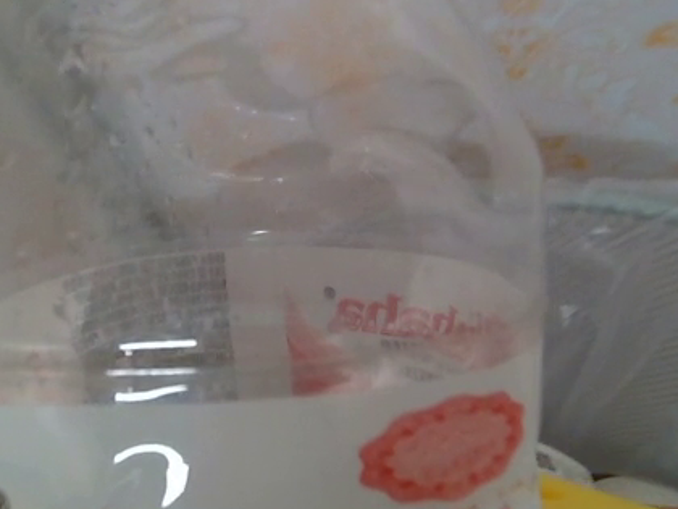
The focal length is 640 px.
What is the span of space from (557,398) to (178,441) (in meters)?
0.24

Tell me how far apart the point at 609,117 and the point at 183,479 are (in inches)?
9.91

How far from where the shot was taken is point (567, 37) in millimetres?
238

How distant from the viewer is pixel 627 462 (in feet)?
0.87

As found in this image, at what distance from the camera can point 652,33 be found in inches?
9.02

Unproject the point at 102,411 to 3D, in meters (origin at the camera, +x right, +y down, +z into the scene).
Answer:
(-0.020, 0.013, 0.051)

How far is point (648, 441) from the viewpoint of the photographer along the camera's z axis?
0.25m

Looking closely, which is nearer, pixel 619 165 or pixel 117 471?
pixel 117 471

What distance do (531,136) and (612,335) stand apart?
3.51 inches

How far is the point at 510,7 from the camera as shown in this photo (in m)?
0.23

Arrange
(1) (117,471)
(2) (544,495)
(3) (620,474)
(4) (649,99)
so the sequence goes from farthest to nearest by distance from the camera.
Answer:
(3) (620,474) > (4) (649,99) > (2) (544,495) > (1) (117,471)

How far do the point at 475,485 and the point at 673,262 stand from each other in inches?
6.54

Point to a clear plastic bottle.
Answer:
(239, 346)

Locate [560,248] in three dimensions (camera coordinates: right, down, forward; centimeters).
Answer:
(6.9, -0.2, 20.8)

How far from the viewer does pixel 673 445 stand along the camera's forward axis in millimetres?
245

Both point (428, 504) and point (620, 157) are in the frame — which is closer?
point (428, 504)

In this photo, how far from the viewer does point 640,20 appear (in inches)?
8.92

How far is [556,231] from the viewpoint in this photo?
0.677ft
